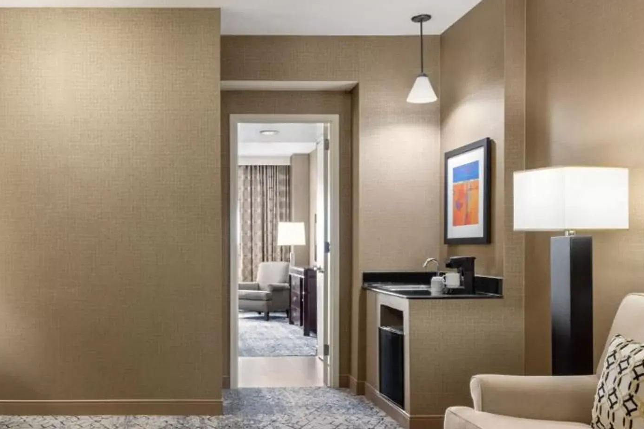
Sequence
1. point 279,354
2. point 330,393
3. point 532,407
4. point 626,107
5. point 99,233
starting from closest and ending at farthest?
point 532,407 → point 626,107 → point 99,233 → point 330,393 → point 279,354

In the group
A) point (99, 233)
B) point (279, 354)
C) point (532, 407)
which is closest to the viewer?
point (532, 407)

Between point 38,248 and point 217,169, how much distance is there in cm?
129

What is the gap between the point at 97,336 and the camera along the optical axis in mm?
3891

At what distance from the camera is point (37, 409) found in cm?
377

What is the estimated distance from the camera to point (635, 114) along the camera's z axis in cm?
321

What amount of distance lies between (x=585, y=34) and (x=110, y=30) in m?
2.73

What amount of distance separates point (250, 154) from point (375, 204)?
5787mm

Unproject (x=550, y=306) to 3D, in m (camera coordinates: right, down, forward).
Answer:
(1.19, 0.51, 3.69)

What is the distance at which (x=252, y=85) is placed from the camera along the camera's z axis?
484cm

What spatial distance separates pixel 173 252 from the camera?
4.04m

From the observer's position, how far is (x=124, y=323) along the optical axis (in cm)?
394

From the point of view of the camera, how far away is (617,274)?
10.9ft

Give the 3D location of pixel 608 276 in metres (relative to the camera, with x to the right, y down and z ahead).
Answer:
(1.35, 0.32, 3.38)

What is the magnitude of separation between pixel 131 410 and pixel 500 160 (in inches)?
111

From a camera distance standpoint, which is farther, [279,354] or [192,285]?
[279,354]

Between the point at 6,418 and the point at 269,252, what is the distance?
23.9ft

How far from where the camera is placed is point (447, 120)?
4898 mm

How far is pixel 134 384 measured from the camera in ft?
12.9

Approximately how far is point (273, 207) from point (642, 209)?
26.7ft

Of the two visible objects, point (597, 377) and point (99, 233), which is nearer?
point (597, 377)

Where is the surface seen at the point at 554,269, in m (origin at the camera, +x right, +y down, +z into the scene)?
(1.03, 0.27, 3.13)

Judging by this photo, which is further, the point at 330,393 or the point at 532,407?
the point at 330,393
